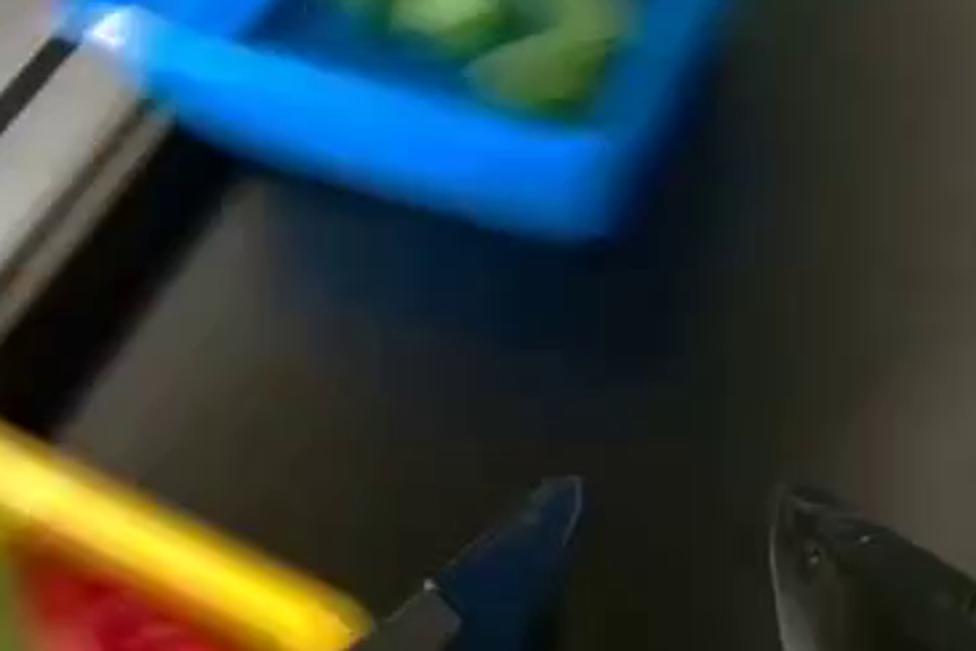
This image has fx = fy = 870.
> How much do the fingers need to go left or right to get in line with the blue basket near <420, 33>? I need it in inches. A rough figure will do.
3 inches left
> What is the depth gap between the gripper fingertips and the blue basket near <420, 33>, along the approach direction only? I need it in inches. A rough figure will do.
7 inches
